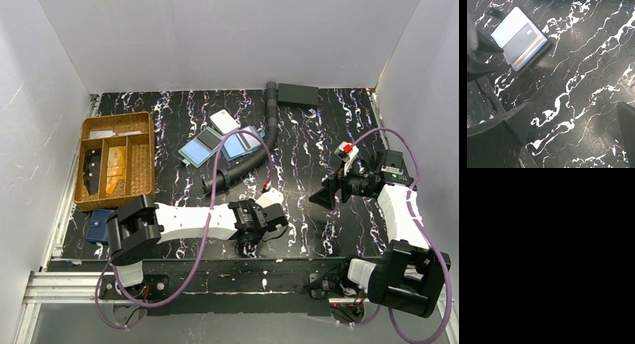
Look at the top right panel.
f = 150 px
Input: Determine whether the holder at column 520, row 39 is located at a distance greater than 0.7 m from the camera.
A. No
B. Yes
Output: A
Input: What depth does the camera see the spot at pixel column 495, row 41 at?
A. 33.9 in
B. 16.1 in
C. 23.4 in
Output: B
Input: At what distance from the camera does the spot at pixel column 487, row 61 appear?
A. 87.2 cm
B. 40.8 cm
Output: B
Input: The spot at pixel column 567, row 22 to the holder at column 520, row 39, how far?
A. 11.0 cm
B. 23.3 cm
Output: A
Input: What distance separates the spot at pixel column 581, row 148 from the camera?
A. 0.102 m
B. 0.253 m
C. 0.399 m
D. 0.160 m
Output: B
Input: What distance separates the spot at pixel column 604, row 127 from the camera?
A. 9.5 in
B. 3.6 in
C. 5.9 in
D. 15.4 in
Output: A
